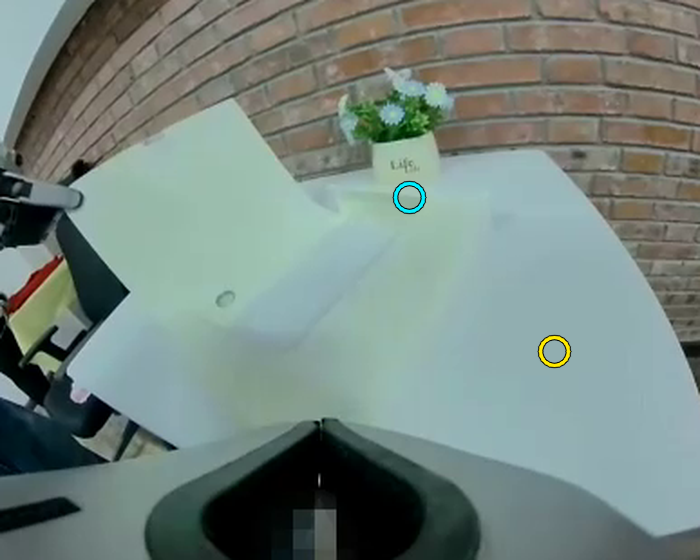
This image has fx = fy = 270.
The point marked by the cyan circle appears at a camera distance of 13 in.
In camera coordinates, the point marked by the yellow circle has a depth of 7 in.
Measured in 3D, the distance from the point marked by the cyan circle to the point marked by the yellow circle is 9 in.
